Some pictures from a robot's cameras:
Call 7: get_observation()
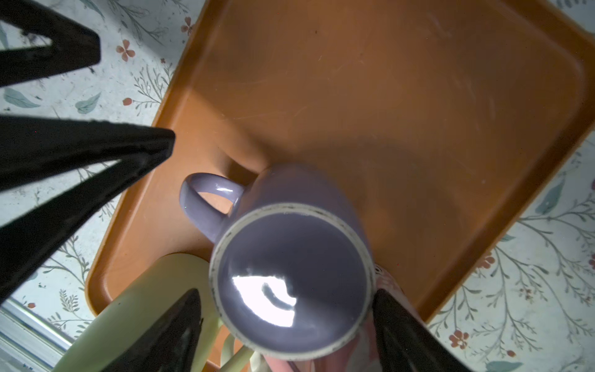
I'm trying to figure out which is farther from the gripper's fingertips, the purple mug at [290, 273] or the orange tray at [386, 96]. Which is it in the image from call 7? The orange tray.
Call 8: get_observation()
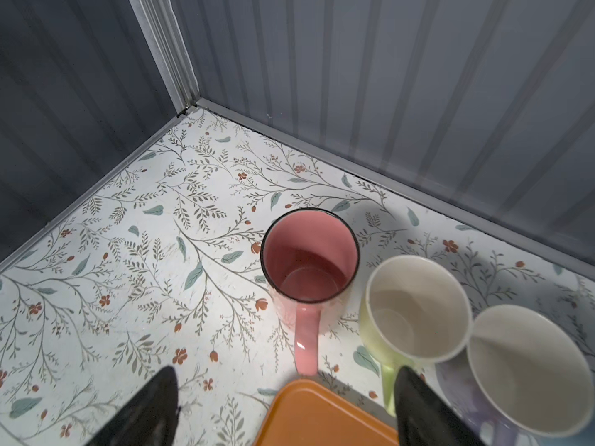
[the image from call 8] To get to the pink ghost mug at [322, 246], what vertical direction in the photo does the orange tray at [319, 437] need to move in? Up.
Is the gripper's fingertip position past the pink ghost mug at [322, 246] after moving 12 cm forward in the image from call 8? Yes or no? No.
